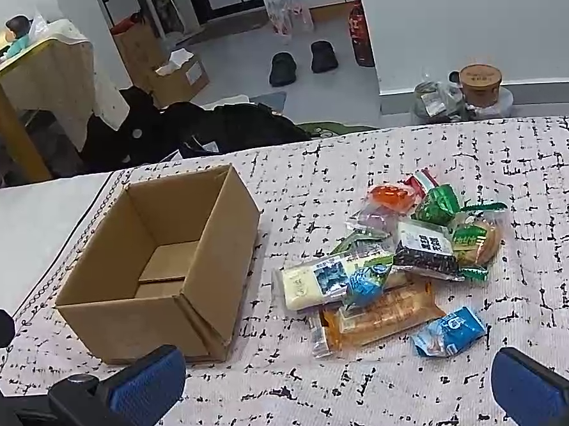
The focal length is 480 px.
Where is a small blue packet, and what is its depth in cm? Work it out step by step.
Location: (449, 331)
Edges: (417, 351), (479, 321)
Size in the image = sqrt((479 - 417)**2 + (351 - 321)**2) = 69 px
Physical size ~ 5.8 cm
Distance from the camera = focal length * physical size / size in the image = 480 * 5.8 / 69 = 40.3 cm
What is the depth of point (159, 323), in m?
0.392
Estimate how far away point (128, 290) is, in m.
0.526
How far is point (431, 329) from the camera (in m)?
0.399
